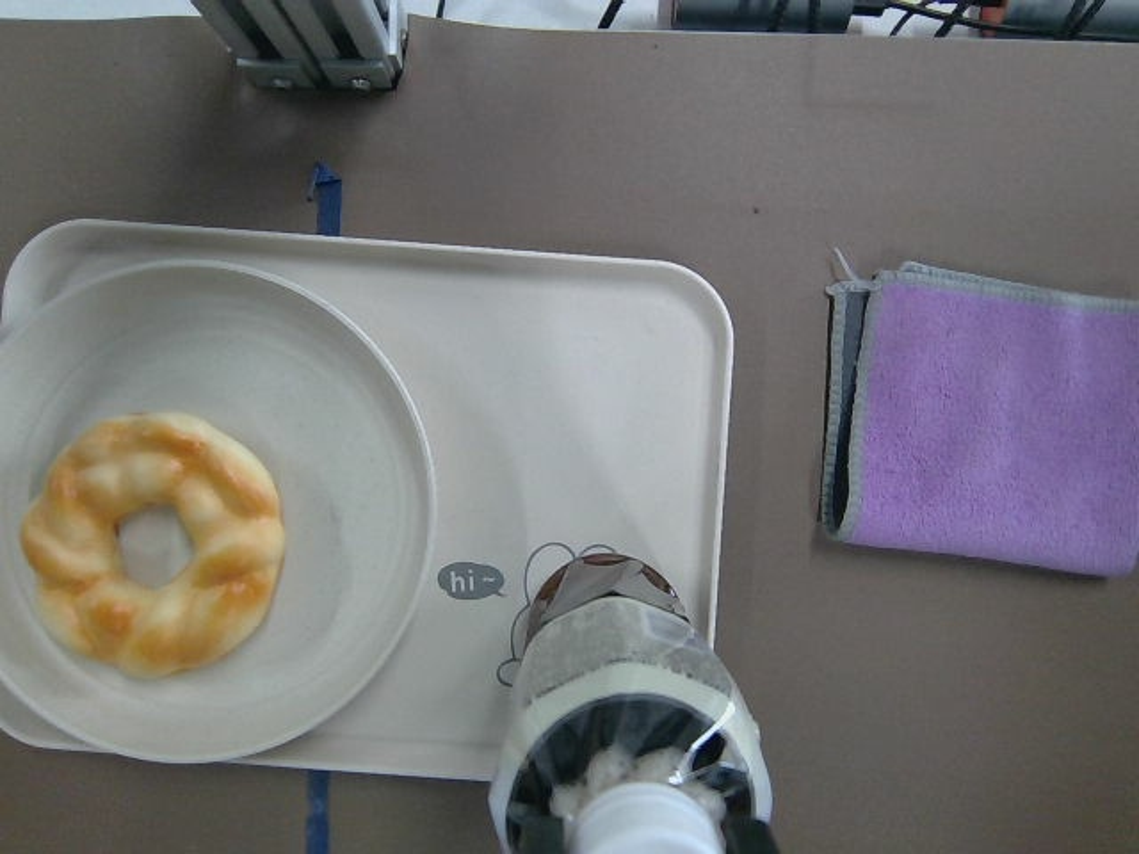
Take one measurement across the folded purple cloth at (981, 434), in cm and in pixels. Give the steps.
Physical span ≈ 11.9 cm
Endpoints: (977, 557), (987, 277)
Apparent span = √((987 - 977)² + (557 - 277)²) = 280 px
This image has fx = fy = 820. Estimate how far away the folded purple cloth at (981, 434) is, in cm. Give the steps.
Depth = focal length × physical span / apparent span = 820 × 11.9 / 280 = 34.9 cm
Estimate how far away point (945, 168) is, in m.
0.361
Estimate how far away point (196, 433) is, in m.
0.326
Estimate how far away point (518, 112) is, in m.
0.359
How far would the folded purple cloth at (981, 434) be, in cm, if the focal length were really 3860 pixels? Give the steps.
Depth = focal length × physical span / apparent span = 3860 × 11.9 / 280 = 164.1 cm
